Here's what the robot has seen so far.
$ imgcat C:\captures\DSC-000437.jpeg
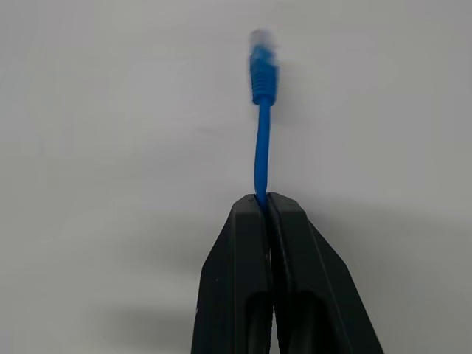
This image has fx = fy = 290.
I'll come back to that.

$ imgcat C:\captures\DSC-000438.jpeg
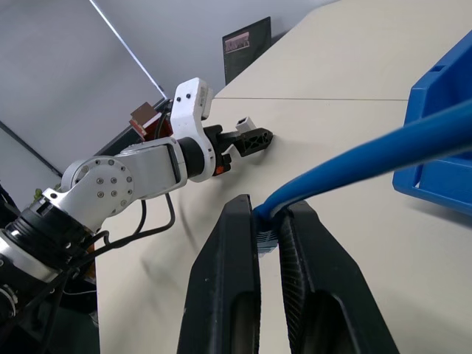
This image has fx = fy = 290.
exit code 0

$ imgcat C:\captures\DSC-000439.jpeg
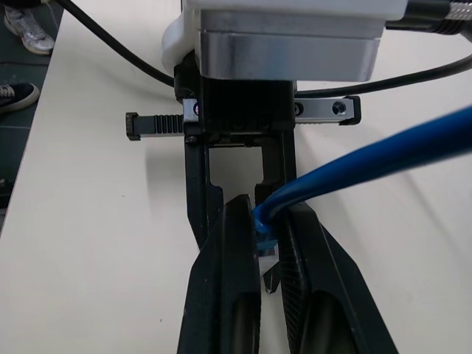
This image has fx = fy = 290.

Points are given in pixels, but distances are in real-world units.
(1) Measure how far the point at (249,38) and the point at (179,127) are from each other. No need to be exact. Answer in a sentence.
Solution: I get 7 centimeters.
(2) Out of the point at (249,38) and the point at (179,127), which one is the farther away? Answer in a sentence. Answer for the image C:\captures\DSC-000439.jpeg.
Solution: The point at (179,127) lies farther out.
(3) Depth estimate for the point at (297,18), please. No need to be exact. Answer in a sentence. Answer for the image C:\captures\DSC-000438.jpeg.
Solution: I'd say 84 centimeters.
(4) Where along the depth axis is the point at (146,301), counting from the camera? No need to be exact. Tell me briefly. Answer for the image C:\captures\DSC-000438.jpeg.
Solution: Somewhere near 30 centimeters.
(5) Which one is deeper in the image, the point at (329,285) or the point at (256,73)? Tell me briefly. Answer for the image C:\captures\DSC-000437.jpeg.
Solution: The point at (256,73), I'd say.
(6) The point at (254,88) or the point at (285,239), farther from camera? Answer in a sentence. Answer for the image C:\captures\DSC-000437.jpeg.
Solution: The point at (254,88) lies farther out.
